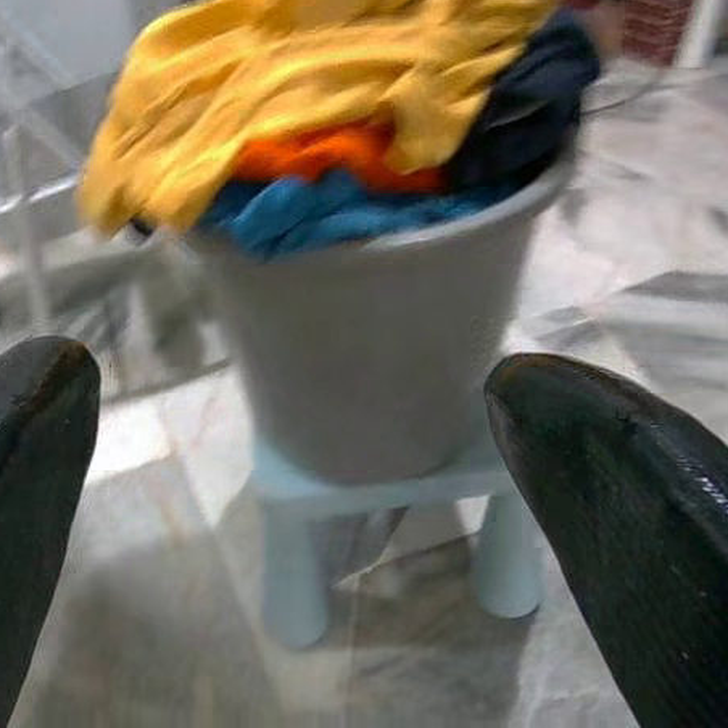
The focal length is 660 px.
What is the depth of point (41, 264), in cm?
98.3
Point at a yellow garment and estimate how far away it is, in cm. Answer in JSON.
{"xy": [319, 42], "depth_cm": 41.9}
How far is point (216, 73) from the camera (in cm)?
40.8
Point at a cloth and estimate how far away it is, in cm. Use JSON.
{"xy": [287, 216], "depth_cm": 36.6}
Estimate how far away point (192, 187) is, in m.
0.374
